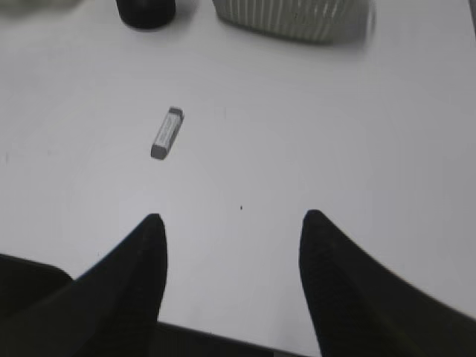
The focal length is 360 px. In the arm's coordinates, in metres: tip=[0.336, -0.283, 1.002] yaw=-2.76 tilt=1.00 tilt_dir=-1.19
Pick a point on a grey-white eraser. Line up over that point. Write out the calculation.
Grey-white eraser: at (174, 118)
Going straight down, the gripper lands at: (232, 335)
Gap right in the picture ~ -0.060 m
Gap up in the picture ~ 0.212 m
Picture right, in the arm's axes = (cos(yaw), sin(yaw)) = (cos(-2.76), sin(-2.76)) = (-0.928, -0.372)
Picture up, in the arm's axes = (-sin(yaw), cos(yaw)) = (0.372, -0.928)
Move = gap right * picture right + gap up * picture up = -0.060 * (-0.928, -0.372) + 0.212 * (0.372, -0.928) = (0.135, -0.174) m
Goal = tip + move = (0.336, -0.283) + (0.135, -0.174) = (0.471, -0.457) m
Distance to move = sqrt(0.135**2 + (-0.174)**2) = 0.220 m
Lined up already (within 0.02 m)? 0.220 >= 0.02, so no
